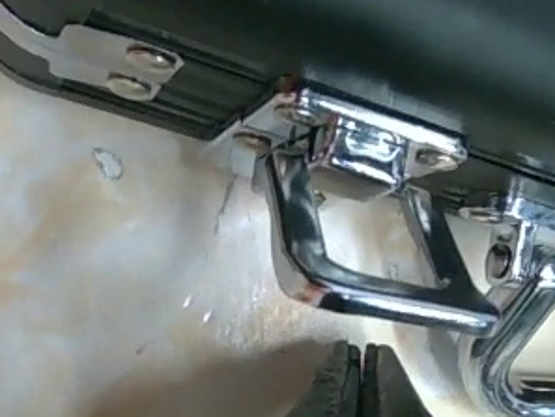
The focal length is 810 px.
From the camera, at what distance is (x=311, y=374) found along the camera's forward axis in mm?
150

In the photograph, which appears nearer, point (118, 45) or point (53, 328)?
point (118, 45)

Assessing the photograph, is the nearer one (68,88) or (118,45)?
(118,45)

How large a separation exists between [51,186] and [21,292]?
0.059 feet

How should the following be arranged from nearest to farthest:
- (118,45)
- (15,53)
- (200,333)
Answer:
(118,45) < (15,53) < (200,333)

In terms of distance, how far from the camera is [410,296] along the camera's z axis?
0.117 m

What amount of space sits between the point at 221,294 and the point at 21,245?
3.4 cm

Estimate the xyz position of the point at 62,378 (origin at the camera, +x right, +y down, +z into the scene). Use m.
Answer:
(-0.035, 0.028, 0.134)

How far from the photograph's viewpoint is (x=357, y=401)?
4.56 inches

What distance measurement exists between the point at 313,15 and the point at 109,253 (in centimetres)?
6.5

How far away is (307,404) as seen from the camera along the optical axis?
109 mm

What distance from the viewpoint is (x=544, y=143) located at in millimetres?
107

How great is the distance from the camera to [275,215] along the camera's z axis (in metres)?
0.115

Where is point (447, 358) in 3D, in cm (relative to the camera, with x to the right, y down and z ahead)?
(3.5, 3.0, 16.0)

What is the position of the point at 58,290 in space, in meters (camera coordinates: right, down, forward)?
(-0.036, 0.014, 0.136)

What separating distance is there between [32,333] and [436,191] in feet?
0.228

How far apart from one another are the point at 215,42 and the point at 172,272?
58 mm

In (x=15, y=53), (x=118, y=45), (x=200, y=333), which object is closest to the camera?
(x=118, y=45)

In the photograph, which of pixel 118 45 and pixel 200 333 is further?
pixel 200 333

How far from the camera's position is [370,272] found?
0.156 metres

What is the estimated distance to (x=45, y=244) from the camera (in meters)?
0.136

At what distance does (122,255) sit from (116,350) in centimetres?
1.6

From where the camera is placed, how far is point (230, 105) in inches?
4.54
